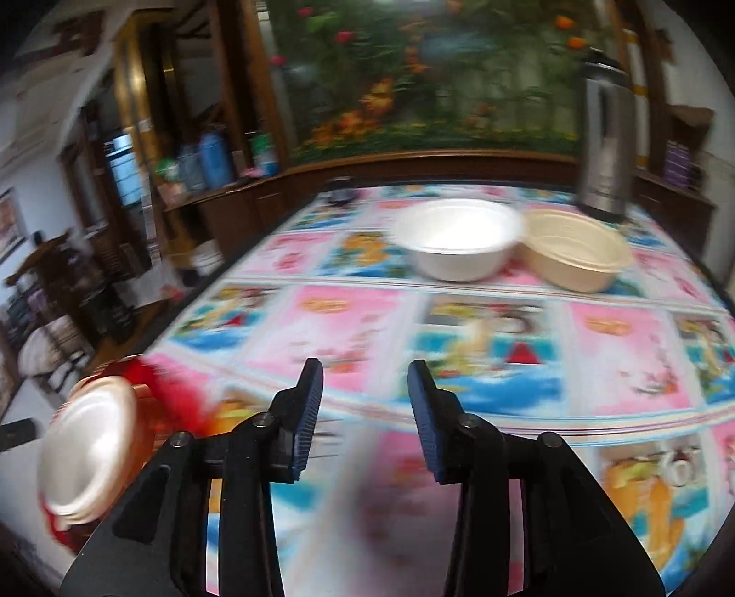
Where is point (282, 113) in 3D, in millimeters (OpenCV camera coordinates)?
(-423, -976, 1198)

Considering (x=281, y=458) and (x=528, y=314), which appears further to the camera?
(x=528, y=314)

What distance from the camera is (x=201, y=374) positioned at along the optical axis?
0.22 meters

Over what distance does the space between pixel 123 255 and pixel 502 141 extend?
3.99 metres

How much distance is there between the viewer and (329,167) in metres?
1.28

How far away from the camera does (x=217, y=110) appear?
1419 millimetres

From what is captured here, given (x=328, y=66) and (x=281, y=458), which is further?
(x=328, y=66)

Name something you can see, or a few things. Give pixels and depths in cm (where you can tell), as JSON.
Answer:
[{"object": "fruit-patterned tablecloth", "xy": [506, 331], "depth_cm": 20.5}, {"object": "steel flask", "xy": [604, 138]}, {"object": "white bowl", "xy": [455, 244]}, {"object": "cream bowl", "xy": [574, 257]}]

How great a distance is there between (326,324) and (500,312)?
0.15m

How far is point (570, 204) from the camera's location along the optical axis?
395mm

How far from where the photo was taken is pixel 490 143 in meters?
1.03

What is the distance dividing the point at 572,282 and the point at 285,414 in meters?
0.27

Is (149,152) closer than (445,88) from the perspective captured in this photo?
No

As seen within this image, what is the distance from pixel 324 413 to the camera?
0.18 meters

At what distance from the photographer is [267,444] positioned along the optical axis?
0.07m

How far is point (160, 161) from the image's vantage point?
4.645 ft

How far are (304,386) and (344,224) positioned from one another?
1.232ft

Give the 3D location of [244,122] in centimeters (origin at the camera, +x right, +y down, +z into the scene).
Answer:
(-66.4, -98.7, 124.0)
